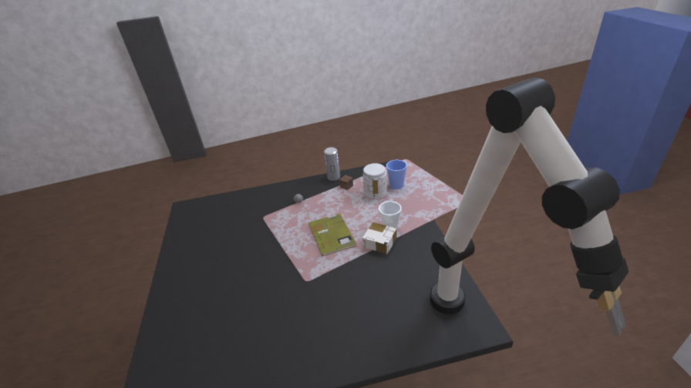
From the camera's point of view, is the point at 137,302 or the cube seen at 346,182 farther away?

The point at 137,302, it's more distant.

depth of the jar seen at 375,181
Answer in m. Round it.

Approximately 1.4 metres.

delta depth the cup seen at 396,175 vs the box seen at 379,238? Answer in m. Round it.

By about 0.2 metres.

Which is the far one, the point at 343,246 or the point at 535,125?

The point at 343,246 sits farther back.

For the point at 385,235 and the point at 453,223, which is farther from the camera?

The point at 385,235, by depth.

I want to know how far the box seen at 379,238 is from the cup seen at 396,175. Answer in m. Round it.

Approximately 0.3 metres.

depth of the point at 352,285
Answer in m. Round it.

Somewhere near 1.1 metres.

